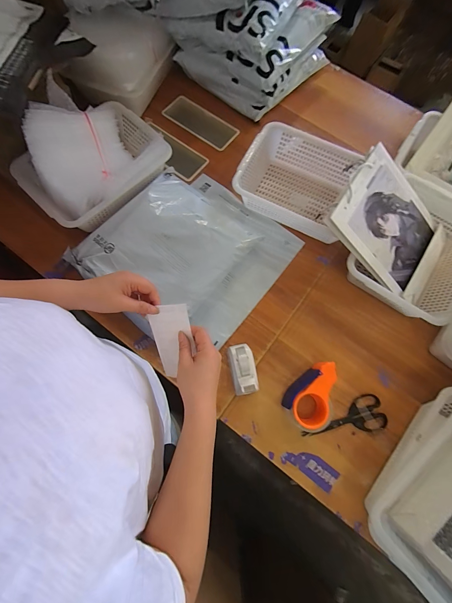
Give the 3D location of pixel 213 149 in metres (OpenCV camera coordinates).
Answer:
(-0.042, -0.488, 0.879)

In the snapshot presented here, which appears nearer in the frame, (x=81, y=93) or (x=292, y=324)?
(x=292, y=324)

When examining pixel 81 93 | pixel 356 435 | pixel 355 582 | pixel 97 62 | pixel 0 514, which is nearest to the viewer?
pixel 0 514

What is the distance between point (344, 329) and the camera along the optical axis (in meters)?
0.708

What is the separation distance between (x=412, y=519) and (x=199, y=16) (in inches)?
49.59

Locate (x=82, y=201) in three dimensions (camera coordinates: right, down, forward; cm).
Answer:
(-34.9, -24.3, 66.2)

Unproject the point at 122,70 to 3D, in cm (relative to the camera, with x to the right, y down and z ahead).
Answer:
(-28.0, -62.4, 73.7)

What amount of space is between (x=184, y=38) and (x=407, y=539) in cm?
133.9

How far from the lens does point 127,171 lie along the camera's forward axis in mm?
679

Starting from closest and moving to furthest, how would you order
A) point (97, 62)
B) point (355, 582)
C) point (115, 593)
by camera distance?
point (115, 593)
point (97, 62)
point (355, 582)

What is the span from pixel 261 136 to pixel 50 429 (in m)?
0.823

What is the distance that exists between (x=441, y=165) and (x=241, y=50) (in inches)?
25.69

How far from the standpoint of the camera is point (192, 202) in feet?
2.394

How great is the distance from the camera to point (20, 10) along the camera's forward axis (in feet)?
2.254

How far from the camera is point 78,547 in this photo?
18.5 cm

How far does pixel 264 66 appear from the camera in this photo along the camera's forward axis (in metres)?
0.762

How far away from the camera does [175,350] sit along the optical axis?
1.499ft

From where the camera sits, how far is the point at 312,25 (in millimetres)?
830

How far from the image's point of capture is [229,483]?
1.318 meters

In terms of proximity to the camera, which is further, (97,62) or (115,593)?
(97,62)

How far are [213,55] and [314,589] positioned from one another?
6.790 feet

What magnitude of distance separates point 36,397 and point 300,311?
607 millimetres
